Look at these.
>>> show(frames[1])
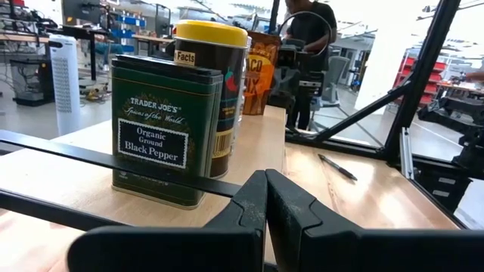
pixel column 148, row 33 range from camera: 4.4 m
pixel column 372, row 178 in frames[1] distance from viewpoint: 0.6 m
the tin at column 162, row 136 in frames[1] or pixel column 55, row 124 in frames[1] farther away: pixel column 55, row 124 in frames[1]
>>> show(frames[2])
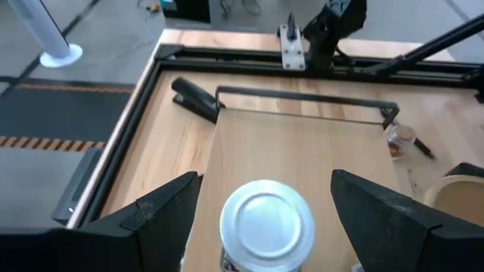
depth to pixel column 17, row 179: 1.3 m
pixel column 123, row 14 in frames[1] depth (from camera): 4.3 m
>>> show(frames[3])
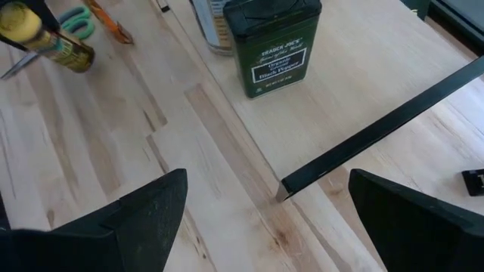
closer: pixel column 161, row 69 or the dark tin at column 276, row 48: the dark tin at column 276, row 48
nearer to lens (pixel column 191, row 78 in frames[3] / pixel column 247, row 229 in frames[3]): pixel column 247, row 229 in frames[3]
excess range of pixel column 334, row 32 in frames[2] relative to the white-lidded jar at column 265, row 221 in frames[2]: 0.4 m
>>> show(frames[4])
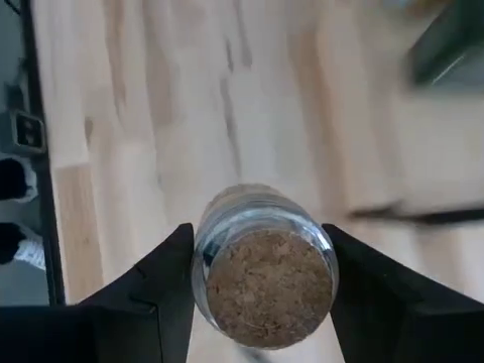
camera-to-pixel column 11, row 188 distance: 1.0 m
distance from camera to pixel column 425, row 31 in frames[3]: 0.2 m
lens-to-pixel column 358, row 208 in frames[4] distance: 0.4 m
